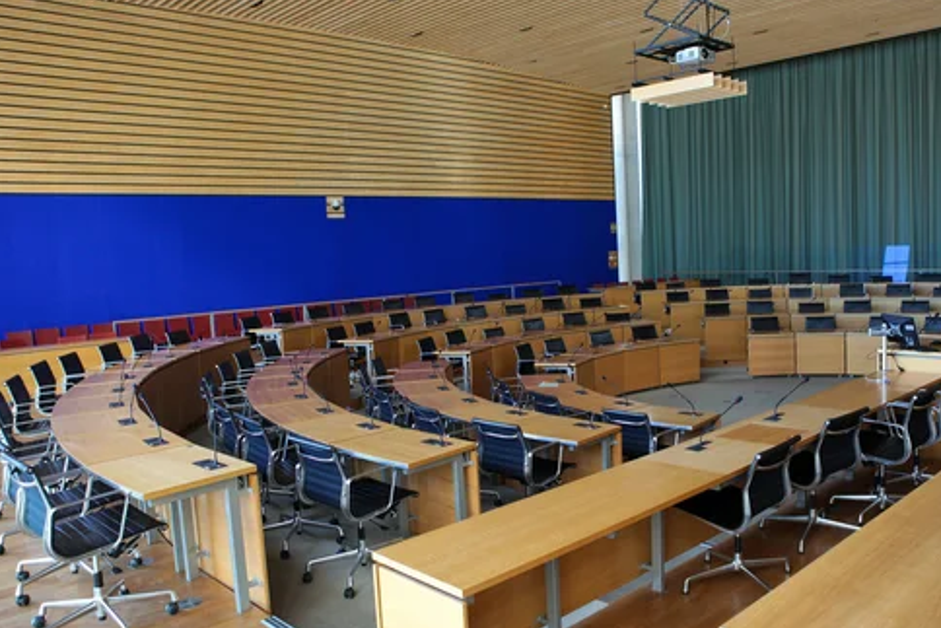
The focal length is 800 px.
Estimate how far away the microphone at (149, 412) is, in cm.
500.4
